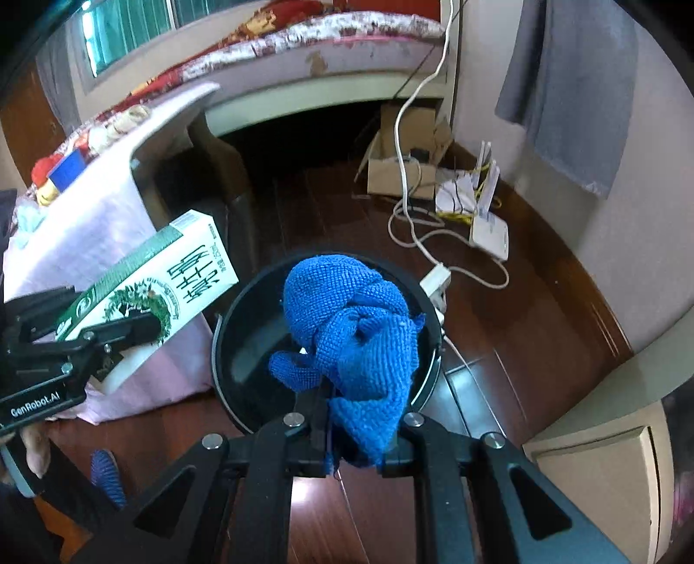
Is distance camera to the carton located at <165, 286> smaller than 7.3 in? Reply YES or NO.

YES

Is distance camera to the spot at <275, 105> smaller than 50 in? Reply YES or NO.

YES

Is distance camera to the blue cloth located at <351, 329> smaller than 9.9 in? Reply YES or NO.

YES

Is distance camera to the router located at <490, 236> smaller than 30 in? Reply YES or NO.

YES

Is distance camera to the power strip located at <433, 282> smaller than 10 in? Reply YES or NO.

NO

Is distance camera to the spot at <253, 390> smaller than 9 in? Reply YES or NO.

NO

